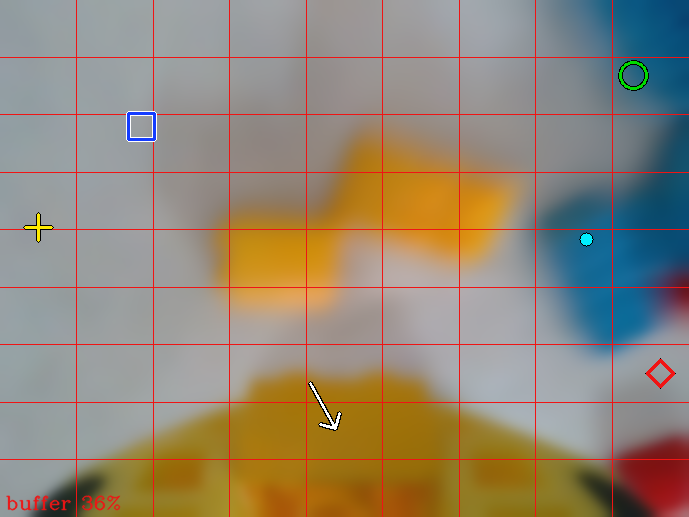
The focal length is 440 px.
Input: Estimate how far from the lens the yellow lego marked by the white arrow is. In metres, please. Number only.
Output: 0.065
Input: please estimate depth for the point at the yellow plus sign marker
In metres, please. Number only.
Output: 0.147
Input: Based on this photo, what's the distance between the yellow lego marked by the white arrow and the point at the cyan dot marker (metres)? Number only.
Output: 0.133
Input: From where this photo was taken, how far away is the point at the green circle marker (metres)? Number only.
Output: 0.143
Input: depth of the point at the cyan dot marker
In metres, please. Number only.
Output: 0.159
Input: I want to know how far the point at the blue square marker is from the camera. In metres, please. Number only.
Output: 0.140
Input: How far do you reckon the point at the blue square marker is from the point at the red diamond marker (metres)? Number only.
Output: 0.260
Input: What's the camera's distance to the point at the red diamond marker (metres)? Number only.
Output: 0.222
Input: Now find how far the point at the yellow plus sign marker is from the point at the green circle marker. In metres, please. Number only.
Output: 0.205
